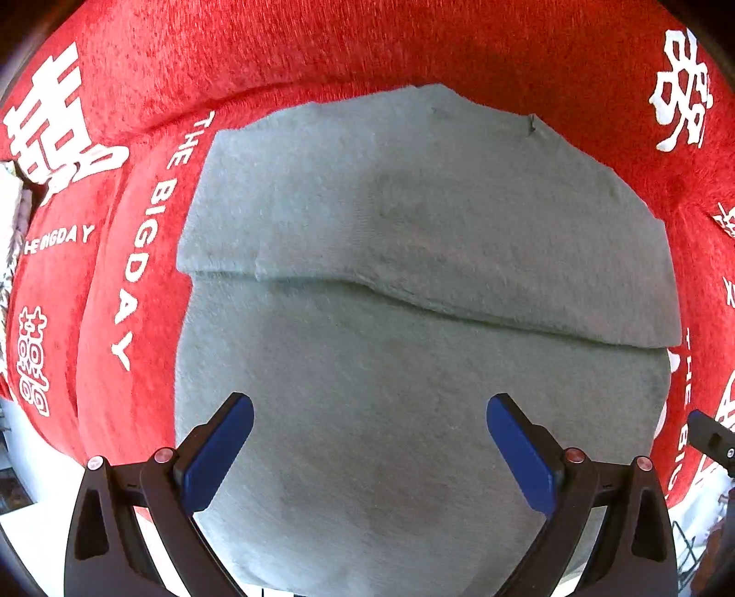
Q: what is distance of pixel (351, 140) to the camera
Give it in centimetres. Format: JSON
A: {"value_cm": 20.2}
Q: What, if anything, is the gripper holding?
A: The gripper isn't holding anything.
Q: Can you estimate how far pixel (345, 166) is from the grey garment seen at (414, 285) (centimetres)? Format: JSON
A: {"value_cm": 10.7}
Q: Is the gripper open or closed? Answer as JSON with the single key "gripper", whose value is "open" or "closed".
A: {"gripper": "open"}
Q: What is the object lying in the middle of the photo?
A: a partly folded grey garment
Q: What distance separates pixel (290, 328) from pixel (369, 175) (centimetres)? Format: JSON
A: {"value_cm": 12.2}
